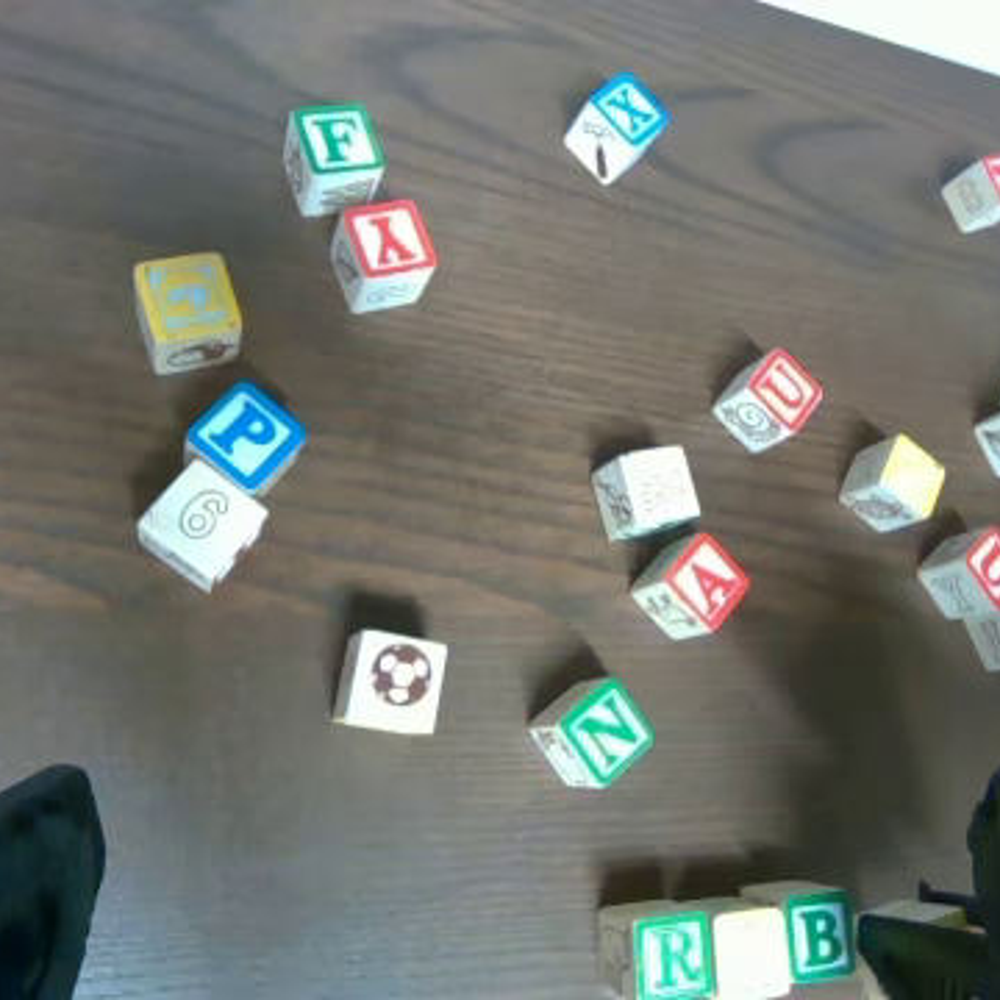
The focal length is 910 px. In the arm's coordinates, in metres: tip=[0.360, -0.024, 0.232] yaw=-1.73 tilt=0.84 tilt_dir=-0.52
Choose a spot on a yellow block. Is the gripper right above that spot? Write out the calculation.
Yellow block: at (184, 295)
Going straight down, the gripper lands at: (264, 801)
Error right in the image ≈ -0.048 m
Error up in the image ≈ 0.166 m
Image right, in the arm's axes = (cos(yaw), sin(yaw)) = (cos(-1.73), sin(-1.73)) = (-0.159, -0.987)
Image up, in the arm's axes = (-sin(yaw), cos(yaw)) = (0.987, -0.159)
Move = error right * image right + error up * image up = -0.048 * (-0.159, -0.987) + 0.166 * (0.987, -0.159) = (0.171, 0.021) m
Target = tip + move = (0.360, -0.024) + (0.171, 0.021) = (0.531, -0.003) m
Distance to move = sqrt(0.171^2 + 0.021^2) = 0.172 m
Lined up (within 0.02 m)? 0.172 >= 0.02, so no
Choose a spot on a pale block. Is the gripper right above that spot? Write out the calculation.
Pale block: at (390, 684)
Going straight down, the gripper lands at: (264, 801)
Error right in the image ≈ 0.033 m
Error up in the image ≈ 0.038 m
Image right, in the arm's axes = (cos(yaw), sin(yaw)) = (cos(-1.73), sin(-1.73)) = (-0.159, -0.987)
Image up, in the arm's axes = (-sin(yaw), cos(yaw)) = (0.987, -0.159)
Move = error right * image right + error up * image up = 0.033 * (-0.159, -0.987) + 0.038 * (0.987, -0.159) = (0.032, -0.039) m
Target = tip + move = (0.360, -0.024) + (0.032, -0.039) = (0.392, -0.063) m
Distance to move = sqrt(0.032^2 + (-0.039)^2) = 0.050 m
Lined up (within 0.02 m)? 0.050 >= 0.02, so no
